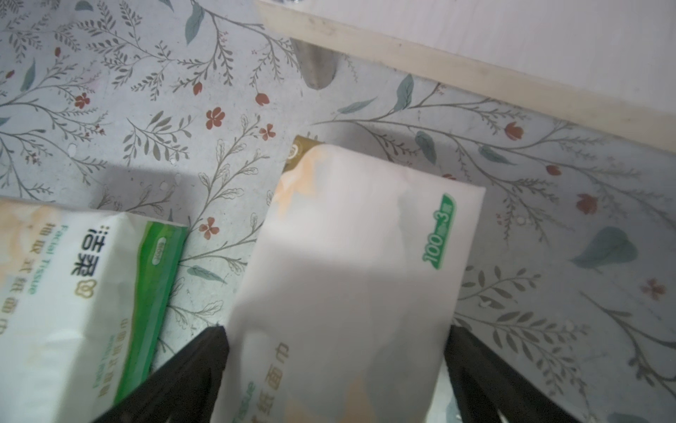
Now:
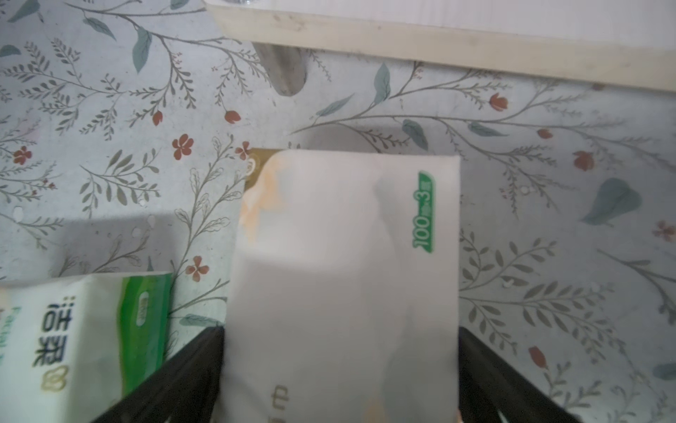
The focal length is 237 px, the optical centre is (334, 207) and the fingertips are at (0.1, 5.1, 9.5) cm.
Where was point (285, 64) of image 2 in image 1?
[317, 60]
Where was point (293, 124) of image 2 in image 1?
[315, 116]
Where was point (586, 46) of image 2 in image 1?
[589, 96]
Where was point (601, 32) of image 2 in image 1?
[608, 85]
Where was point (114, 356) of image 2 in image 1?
[131, 284]
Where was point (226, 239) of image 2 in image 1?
[238, 208]
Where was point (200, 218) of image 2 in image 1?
[219, 184]
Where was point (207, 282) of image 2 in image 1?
[215, 241]
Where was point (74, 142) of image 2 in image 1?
[125, 97]
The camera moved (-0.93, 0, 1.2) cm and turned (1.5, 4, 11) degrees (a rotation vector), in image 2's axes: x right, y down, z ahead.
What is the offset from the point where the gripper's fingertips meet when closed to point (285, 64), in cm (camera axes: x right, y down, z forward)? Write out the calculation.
Match in image 1: (317, 60)
Lens distortion: small, but non-square pixels can throw off triangulation
Estimated depth ≈ 14.3 cm
Right of the camera ≈ -3.0 cm
Down from the camera ≈ -8.0 cm
From the fingertips = (right, down, depth) - fingertips = (-3.0, -8.0, 14.3) - (0.1, 5.1, 9.5) = (-3.1, -13.1, 4.8) cm
Between the fingers? no
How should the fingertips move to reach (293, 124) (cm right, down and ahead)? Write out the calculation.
Match in image 1: (315, 116)
Lens distortion: small, but non-square pixels can throw off triangulation
Estimated depth ≈ 16.2 cm
Right of the camera ≈ -2.8 cm
Down from the camera ≈ -5.3 cm
From the fingertips = (right, down, depth) - fingertips = (-2.8, -5.3, 16.2) - (0.1, 5.1, 9.5) = (-2.9, -10.4, 6.7) cm
Between the fingers? no
